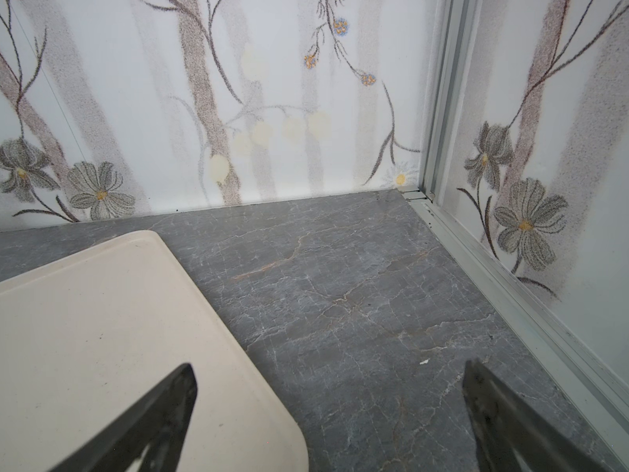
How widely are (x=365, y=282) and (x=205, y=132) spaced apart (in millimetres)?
338

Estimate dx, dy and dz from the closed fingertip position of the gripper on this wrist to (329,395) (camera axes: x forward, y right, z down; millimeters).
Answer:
(113, 7, 67)

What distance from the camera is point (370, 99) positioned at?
0.42m

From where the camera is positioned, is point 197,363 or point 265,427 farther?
point 197,363

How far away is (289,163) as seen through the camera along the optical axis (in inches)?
18.35

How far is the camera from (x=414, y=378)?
21.3 centimetres

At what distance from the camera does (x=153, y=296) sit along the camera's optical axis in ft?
1.02

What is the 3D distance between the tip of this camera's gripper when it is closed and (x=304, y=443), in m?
0.12

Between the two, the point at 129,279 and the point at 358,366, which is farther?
the point at 129,279

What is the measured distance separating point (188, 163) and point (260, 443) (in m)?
0.41

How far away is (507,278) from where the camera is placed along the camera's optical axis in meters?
0.31

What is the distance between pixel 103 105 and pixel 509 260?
2.052 ft

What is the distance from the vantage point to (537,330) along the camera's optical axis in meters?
0.24

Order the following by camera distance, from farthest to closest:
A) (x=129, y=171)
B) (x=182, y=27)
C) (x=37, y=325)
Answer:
1. (x=129, y=171)
2. (x=182, y=27)
3. (x=37, y=325)

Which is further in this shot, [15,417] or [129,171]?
[129,171]

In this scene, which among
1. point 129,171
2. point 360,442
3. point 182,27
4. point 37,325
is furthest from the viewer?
point 129,171

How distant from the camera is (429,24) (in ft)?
1.25

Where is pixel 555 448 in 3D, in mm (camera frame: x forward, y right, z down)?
(60, 56, 46)

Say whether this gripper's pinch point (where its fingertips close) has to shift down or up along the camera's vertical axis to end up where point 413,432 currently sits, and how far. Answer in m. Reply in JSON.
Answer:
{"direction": "down", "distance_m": 0.078}

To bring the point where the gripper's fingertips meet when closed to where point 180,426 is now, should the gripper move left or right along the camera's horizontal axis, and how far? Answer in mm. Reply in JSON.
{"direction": "left", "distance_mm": 49}

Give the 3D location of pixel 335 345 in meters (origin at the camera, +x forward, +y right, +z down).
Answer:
(0.243, 0.020, 0.093)

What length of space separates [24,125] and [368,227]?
53.8 centimetres

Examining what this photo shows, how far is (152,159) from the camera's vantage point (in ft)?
1.48

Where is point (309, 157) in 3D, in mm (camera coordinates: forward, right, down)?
(463, -6, -129)

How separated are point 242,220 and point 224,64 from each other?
0.22 meters

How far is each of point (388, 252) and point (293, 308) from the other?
0.469 feet

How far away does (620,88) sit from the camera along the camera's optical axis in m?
0.22
